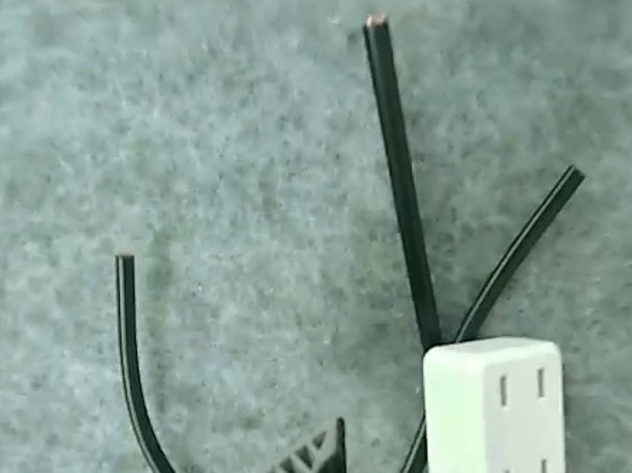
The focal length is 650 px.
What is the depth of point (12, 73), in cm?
13.9
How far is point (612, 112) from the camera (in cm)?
15.4
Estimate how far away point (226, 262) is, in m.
0.148
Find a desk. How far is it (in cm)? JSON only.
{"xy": [117, 110], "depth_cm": 14.2}
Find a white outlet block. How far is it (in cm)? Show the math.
Pixel: (491, 412)
Endpoints: (428, 459), (563, 452)
Size in pixels = sqrt((563 - 428)^2 + (459 - 452)^2) = 135 px
Real size ≈ 2.9 cm
Distance from the camera = focal length * real size / size in pixels = 650 * 2.9 / 135 = 14.0 cm
